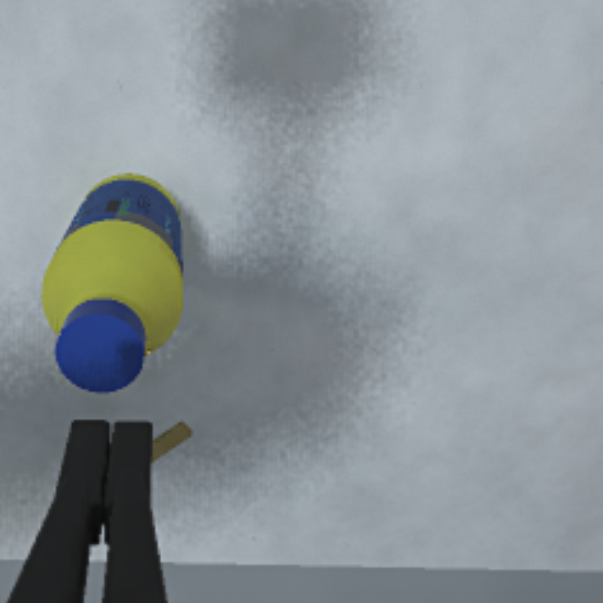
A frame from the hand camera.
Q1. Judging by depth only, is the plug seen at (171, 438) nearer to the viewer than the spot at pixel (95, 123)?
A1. No.

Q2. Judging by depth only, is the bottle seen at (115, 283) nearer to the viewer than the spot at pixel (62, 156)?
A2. Yes.

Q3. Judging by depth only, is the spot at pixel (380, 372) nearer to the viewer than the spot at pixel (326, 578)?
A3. Yes.

